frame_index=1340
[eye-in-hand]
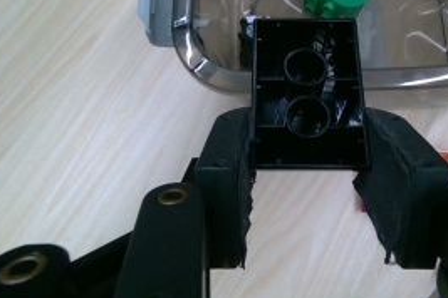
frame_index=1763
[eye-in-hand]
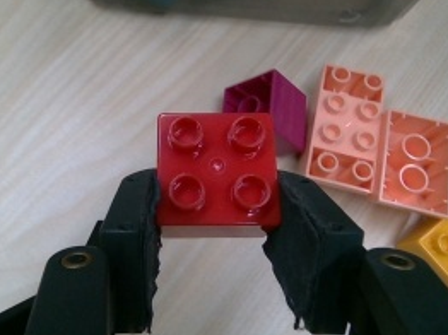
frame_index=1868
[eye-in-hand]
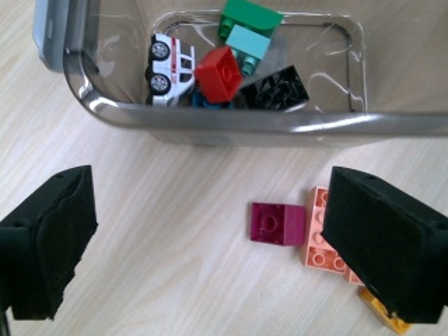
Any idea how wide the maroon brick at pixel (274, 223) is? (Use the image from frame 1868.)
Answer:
4.2cm
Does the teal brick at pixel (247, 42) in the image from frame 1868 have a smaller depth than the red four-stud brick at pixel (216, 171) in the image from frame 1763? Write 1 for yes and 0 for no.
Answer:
0
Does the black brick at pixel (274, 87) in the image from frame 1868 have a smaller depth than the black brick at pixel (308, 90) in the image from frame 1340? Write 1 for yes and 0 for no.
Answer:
0
